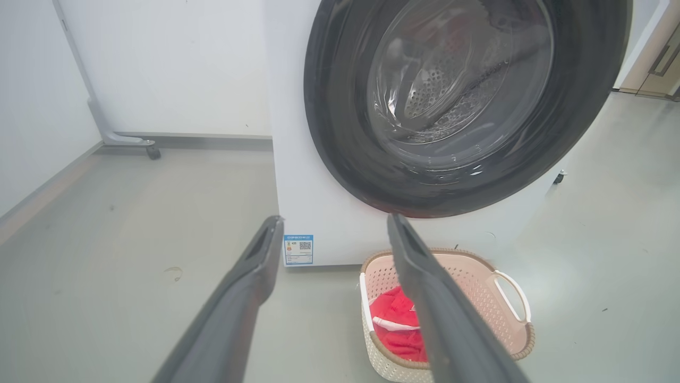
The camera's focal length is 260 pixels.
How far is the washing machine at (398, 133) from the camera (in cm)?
44.5
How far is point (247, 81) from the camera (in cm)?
101.0
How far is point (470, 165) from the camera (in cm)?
49.6
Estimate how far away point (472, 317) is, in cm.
6.3
